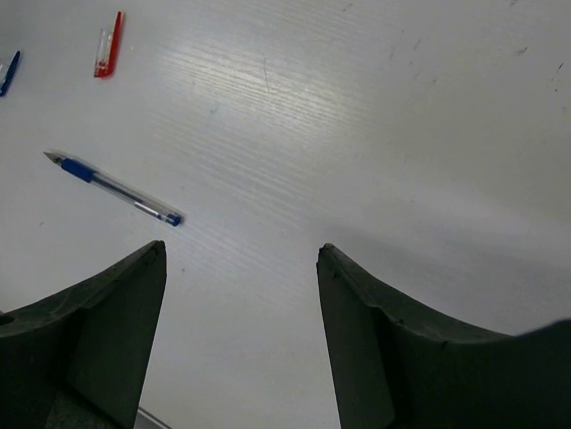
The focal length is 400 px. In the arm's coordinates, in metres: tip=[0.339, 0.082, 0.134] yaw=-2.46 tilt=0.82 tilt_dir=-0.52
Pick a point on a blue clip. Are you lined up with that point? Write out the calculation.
Blue clip: pixel (2, 78)
Going straight down, the gripper lands at: (313, 210)
Gap right in the image ≈ -0.275 m
Gap up in the image ≈ 0.099 m
Image right, in the arm's axes = (cos(yaw), sin(yaw)) = (cos(-2.46), sin(-2.46)) = (-0.777, -0.630)
Image up, in the arm's axes = (-sin(yaw), cos(yaw)) = (0.630, -0.777)
Move = gap right × image right + gap up × image up = -0.275 × (-0.777, -0.630) + 0.099 × (0.630, -0.777) = (0.276, 0.096) m
Target = tip + move = (0.339, 0.082) + (0.276, 0.096) = (0.615, 0.178) m
Distance to move = √(0.276² + 0.096²) = 0.292 m
Lined up (within 0.02 m)? 0.292 ≥ 0.02, so no
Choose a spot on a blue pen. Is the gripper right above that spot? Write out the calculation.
Blue pen: pixel (79, 169)
Going straight down, the gripper lands at: (313, 210)
Gap right in the image ≈ -0.189 m
Gap up in the image ≈ 0.023 m
Image right, in the arm's axes = (cos(yaw), sin(yaw)) = (cos(-2.46), sin(-2.46)) = (-0.777, -0.630)
Image up, in the arm's axes = (-sin(yaw), cos(yaw)) = (0.630, -0.777)
Move = gap right × image right + gap up × image up = -0.189 × (-0.777, -0.630) + 0.023 × (0.630, -0.777) = (0.161, 0.101) m
Target = tip + move = (0.339, 0.082) + (0.161, 0.101) = (0.500, 0.183) m
Distance to move = √(0.161² + 0.101²) = 0.190 m
Lined up (within 0.02 m)? 0.190 ≥ 0.02, so no
